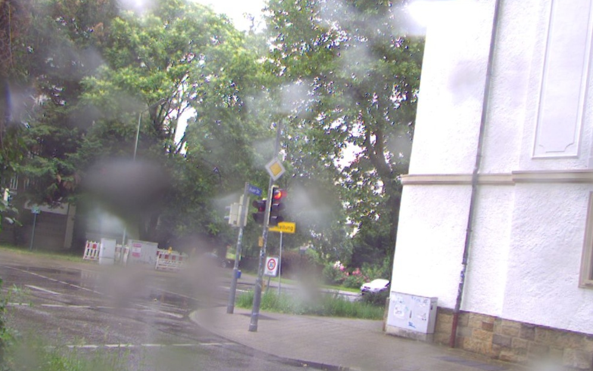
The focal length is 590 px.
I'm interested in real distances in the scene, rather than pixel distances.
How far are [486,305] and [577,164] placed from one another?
134 inches

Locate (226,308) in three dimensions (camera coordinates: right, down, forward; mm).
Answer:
(-2196, 3711, 18057)

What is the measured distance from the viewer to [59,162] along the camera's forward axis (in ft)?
101

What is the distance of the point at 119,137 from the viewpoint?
3702cm

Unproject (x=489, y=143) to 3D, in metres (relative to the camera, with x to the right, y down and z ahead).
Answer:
(4.39, -0.89, 13.92)

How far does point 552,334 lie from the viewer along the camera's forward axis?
463 inches

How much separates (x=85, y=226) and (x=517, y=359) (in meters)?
32.4

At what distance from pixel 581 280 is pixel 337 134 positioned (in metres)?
11.9

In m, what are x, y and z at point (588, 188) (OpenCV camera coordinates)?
(5.70, 0.09, 11.95)

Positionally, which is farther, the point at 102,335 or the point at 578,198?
the point at 578,198

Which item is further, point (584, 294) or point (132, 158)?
point (132, 158)

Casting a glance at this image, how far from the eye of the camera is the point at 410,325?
45.6 ft

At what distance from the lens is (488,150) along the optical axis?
13867mm

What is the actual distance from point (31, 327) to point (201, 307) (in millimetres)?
9186

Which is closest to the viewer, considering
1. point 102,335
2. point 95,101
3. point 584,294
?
point 102,335

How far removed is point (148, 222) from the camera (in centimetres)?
4765

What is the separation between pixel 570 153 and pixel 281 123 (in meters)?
5.96

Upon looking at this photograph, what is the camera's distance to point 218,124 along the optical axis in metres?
35.7

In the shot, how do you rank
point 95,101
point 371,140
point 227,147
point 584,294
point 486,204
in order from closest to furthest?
point 584,294 < point 486,204 < point 371,140 < point 95,101 < point 227,147

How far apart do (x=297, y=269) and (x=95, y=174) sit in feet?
84.3

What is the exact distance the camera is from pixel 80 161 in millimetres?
31848

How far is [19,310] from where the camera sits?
5.47 metres

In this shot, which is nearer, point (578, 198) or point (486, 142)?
point (578, 198)
